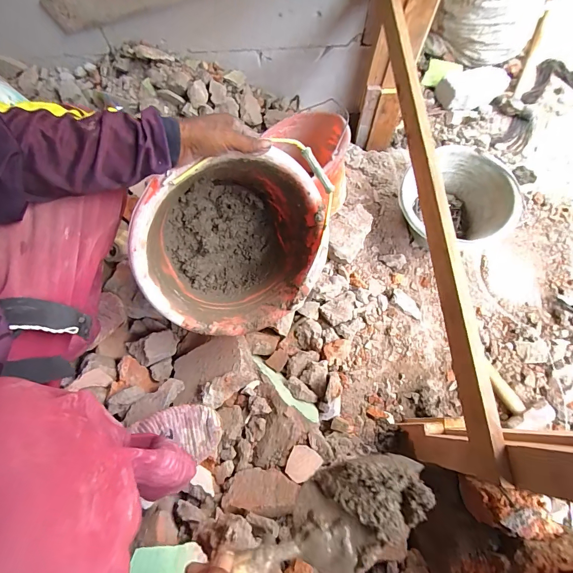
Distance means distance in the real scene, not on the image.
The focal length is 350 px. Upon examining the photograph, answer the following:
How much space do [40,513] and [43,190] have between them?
37.2 centimetres

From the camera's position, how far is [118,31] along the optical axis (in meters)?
0.828

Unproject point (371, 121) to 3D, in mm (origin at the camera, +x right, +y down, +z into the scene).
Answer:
(240, -469, 992)

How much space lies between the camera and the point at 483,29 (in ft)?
3.587

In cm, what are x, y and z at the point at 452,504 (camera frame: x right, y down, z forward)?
(24.4, 32.0, 51.3)

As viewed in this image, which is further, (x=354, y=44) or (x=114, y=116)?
(x=354, y=44)

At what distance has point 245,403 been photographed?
66.2cm

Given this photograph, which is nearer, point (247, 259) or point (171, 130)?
point (171, 130)

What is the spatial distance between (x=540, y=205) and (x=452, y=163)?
374mm

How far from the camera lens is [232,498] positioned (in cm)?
55.7

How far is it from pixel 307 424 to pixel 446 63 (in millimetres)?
1233

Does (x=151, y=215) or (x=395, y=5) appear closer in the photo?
(x=151, y=215)

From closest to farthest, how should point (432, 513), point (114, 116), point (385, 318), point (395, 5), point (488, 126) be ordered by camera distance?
point (114, 116) < point (432, 513) < point (395, 5) < point (385, 318) < point (488, 126)

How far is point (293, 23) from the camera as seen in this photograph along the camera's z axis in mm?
832

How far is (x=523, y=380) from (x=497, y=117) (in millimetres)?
857

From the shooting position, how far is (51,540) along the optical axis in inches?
5.83

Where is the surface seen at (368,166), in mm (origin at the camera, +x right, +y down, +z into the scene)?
(235, -344, 1005)

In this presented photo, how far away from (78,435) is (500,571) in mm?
504

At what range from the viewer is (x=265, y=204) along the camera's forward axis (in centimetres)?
68.2

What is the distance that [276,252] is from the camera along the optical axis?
26.61 inches

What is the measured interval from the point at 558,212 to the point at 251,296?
96.9 centimetres

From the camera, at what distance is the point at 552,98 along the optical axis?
1207 millimetres

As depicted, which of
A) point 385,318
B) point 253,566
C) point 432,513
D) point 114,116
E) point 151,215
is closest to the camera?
point 253,566
